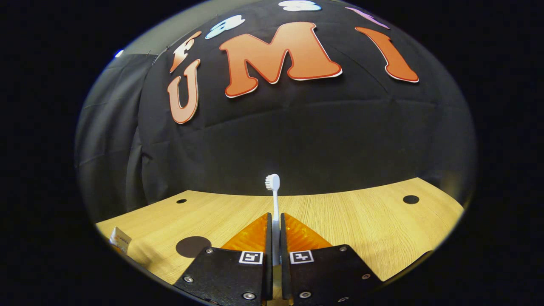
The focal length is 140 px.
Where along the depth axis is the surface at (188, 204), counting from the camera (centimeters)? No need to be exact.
47 centimeters

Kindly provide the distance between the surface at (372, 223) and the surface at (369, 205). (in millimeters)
85 millimeters

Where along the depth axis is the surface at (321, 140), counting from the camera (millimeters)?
379 millimeters

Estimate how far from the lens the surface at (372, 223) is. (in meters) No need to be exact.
0.21 meters

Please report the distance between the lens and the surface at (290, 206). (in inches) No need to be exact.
15 inches

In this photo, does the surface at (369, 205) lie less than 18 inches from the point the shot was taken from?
Yes

